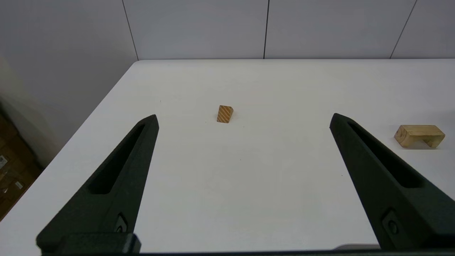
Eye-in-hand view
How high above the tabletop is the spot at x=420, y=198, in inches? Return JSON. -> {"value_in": 8.8}
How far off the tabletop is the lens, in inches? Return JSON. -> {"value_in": 11.2}
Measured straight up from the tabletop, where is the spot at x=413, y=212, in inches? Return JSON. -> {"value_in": 8.7}
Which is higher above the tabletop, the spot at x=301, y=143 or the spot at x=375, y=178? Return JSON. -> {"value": "spot at x=375, y=178"}
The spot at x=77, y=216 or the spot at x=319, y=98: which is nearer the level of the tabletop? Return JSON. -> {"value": "spot at x=319, y=98"}
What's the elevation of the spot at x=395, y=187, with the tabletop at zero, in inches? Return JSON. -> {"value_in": 8.7}
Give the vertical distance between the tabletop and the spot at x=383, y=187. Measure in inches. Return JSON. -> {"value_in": 8.5}
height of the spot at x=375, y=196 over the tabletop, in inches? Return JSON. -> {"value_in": 8.3}
